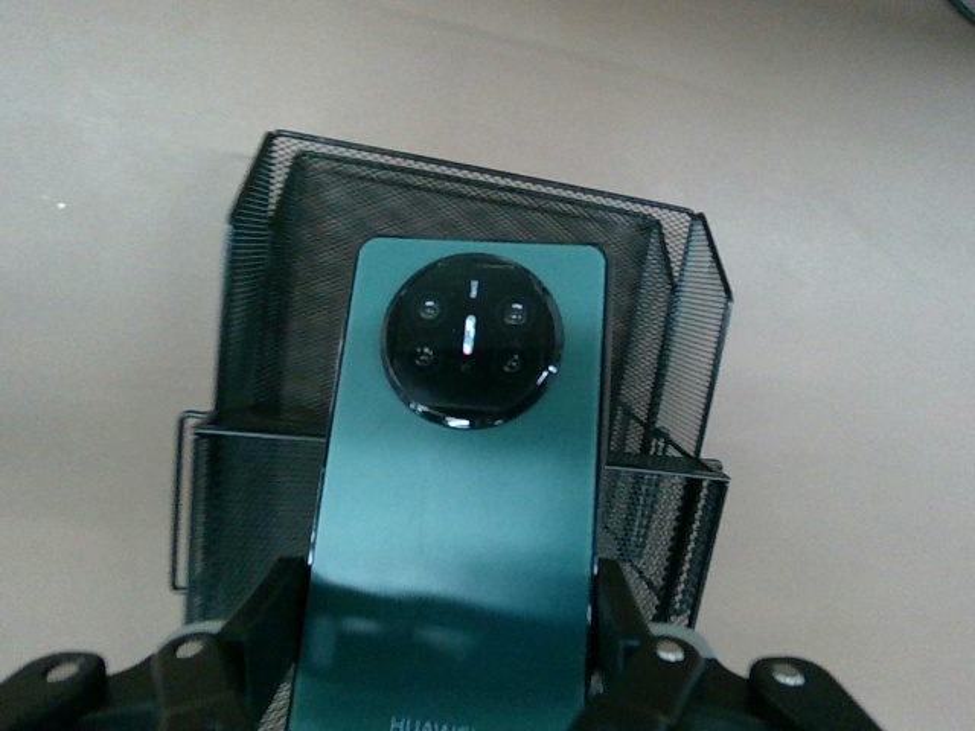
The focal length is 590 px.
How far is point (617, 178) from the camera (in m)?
0.405
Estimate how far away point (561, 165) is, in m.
0.397
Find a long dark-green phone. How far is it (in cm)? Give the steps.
Position in the image: (448, 616)
Opposite edges: (324, 480), (594, 498)
Size in pixels = sqrt((594 - 324)**2 + (498 - 480)**2) = 271 px
True size ~ 6.8 cm
Depth = focal length * true size / size in pixels = 590 * 6.8 / 271 = 14.8 cm
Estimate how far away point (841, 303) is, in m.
0.450
